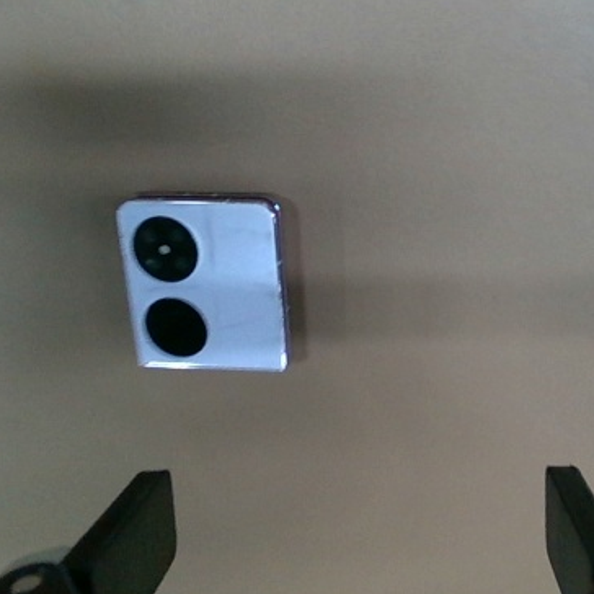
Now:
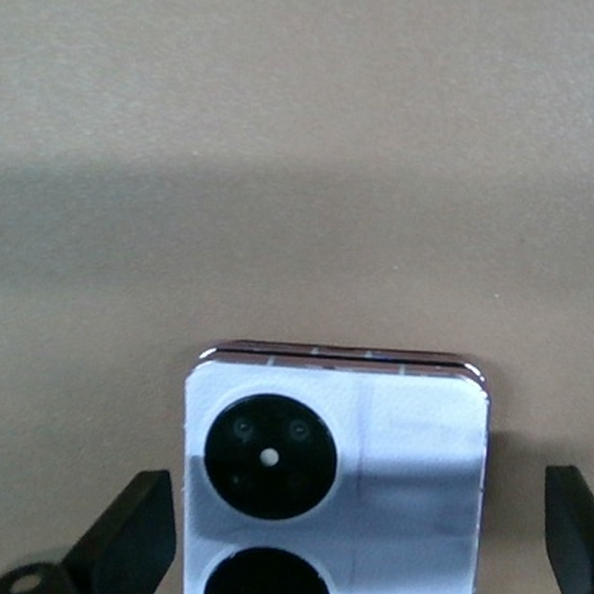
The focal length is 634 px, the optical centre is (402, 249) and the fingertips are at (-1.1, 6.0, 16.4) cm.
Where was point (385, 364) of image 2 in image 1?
[221, 198]
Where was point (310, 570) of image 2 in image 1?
[195, 309]
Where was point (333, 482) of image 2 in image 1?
[198, 261]
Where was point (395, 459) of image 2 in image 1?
[229, 248]
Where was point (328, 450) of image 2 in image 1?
[193, 244]
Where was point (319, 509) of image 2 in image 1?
[193, 276]
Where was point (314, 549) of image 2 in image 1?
[195, 298]
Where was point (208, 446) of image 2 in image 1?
[133, 244]
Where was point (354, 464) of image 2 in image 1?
[208, 252]
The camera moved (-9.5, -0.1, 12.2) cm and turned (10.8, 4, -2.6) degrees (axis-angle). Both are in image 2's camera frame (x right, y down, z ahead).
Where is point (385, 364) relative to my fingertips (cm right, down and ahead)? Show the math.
Match in image 1: (221, 198)
Lens distortion: small
Corrected for the turn = (221, 198) rotated by (-10.8, -4, 2.6) degrees = (172, 309)
Disparity in x = 172 − 385 = -213 px
Pixels from centre = 172 − 402 = -230 px
Depth = (focal length × move right − pixels from centre × move ahead) / disparity = (634 × (-9.5) − (-230) × 12.2) / (-213) = (-6023 − (-2806)) / (-213) = -3217 / (-213) = 15.1 cm
Right of the camera = (x − centre x) × depth / focal length = (385 − 402) × 15.1 / 634 = -0.4 cm
Down from the camera = (y − centre y) × depth / focal length = (364 − 249) × 15.1 / 634 = 2.7 cm
From the fingertips = (right, down, depth) − fingertips = (-0.4, 2.7, 15.1) − (-1.1, 6.0, 16.4) = (0.7, -3.3, -1.3) cm
Between the fingers? no
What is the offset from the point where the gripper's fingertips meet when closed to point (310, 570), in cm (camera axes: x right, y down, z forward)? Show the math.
Match in image 1: (195, 309)
Lens distortion: small
Corrected for the turn = (195, 309) rotated by (-10.8, -4, 2.6) degrees = (131, 425)
Disparity in x = 131 − 310 = -179 px
Pixels from centre = 131 − 402 = -271 px
Depth = (focal length × move right − pixels from centre × move ahead) / disparity = (634 × (-9.5) − (-271) × 12.2) / (-179) = (-6023 − (-3306.2)) / (-179) = -2716.8 / (-179) = 15.2 cm
Right of the camera = (x − centre x) × depth / focal length = (310 − 402) × 15.2 / 634 = -2.2 cm
Down from the camera = (y − centre y) × depth / focal length = (570 − 249) × 15.2 / 634 = 7.7 cm
From the fingertips = (right, down, depth) − fingertips = (-2.2, 7.7, 15.2) − (-1.1, 6.0, 16.4) = (-1.1, 1.7, -1.2) cm
Between the fingers? maybe
